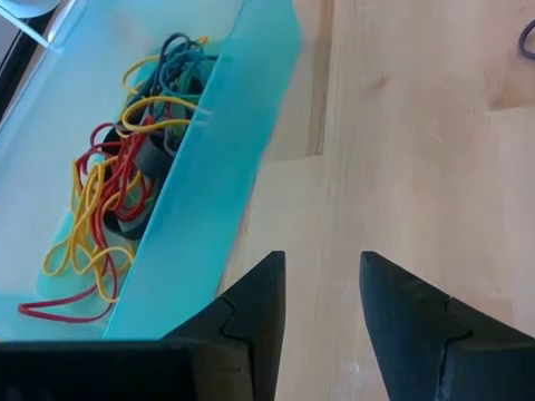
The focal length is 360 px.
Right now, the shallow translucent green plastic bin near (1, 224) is 34.6 cm from the gripper tips.
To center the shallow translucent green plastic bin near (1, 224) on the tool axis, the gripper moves 27.3 cm to the left and 7.2 cm down.
